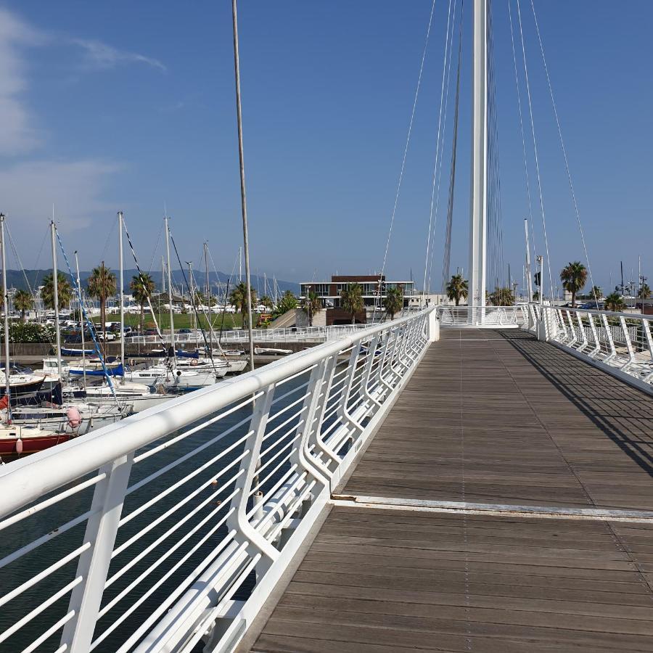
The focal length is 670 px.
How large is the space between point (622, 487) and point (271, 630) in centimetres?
323

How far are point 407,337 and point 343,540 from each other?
9058 mm

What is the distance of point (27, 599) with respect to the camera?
15.5 metres

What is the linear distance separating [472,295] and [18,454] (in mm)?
20274

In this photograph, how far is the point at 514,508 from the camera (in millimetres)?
4441

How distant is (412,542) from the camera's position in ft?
12.6

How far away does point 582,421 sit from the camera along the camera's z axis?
7.66 metres

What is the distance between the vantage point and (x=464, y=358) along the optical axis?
15.6 meters

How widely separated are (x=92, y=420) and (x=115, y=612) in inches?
788

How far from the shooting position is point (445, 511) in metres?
4.38

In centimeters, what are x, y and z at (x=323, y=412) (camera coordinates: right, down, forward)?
(-2, 59, 465)

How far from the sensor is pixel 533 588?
3.18 meters

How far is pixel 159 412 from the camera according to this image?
6.80ft

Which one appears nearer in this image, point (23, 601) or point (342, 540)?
point (342, 540)

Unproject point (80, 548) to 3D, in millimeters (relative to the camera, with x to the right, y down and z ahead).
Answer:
(-661, 597, 1806)

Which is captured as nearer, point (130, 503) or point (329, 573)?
point (329, 573)

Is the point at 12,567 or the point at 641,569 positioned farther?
the point at 12,567

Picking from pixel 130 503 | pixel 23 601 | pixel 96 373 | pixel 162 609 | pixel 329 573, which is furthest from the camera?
pixel 96 373

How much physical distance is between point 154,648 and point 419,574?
5.06ft

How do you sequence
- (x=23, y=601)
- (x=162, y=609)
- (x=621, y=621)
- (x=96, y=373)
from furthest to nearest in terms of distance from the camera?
(x=96, y=373), (x=23, y=601), (x=621, y=621), (x=162, y=609)

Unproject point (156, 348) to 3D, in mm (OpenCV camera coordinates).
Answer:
(-18061, 2349, 71438)

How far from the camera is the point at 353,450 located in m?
5.89

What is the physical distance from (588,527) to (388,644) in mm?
1947
